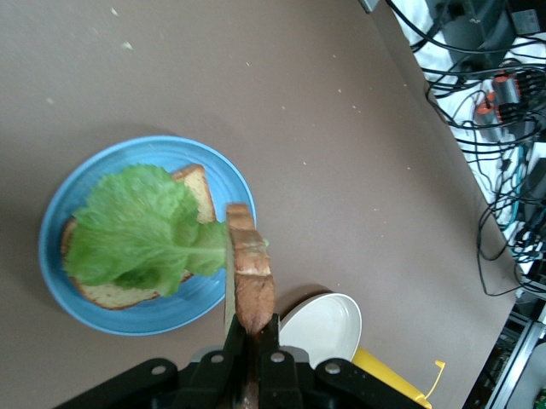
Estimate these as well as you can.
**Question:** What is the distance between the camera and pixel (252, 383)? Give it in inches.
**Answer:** 5.4 inches

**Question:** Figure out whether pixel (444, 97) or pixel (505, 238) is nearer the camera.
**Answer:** pixel (444, 97)

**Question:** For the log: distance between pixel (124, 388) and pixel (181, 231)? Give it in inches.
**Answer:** 8.1 inches

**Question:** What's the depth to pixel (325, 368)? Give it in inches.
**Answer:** 4.3 inches

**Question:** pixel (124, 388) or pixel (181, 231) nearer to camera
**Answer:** pixel (124, 388)

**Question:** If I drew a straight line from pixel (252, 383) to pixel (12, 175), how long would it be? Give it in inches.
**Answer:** 9.9 inches

